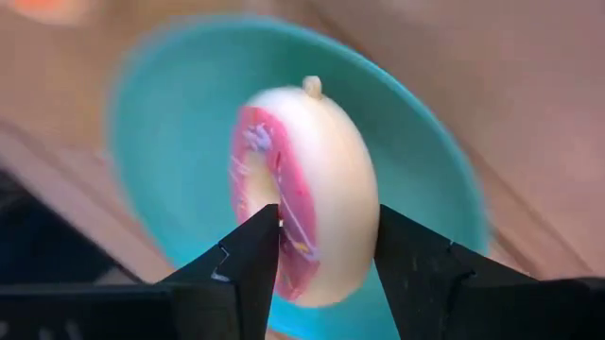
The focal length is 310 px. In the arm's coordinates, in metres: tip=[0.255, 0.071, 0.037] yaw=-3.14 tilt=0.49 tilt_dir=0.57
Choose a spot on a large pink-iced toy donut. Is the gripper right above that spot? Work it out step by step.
Large pink-iced toy donut: at (304, 193)
Going straight down, the gripper lands at: (331, 221)
Gap right in the image: about -0.004 m
Gap up in the image: about 0.021 m
Image right, in the arm's axes = (cos(yaw), sin(yaw)) = (cos(-3.14), sin(-3.14)) = (-1.000, -0.002)
Image up, in the arm's axes = (-sin(yaw), cos(yaw)) = (0.002, -1.000)
Move = gap right * image right + gap up * image up = -0.004 * (-1.000, -0.002) + 0.021 * (0.002, -1.000) = (0.004, -0.021) m
Target = tip + move = (0.255, 0.071) + (0.004, -0.021) = (0.259, 0.050) m
Length of the move = sqrt(0.004^2 + (-0.021)^2) = 0.021 m
Lined up (within 0.02 m)? 0.021 >= 0.02, so no
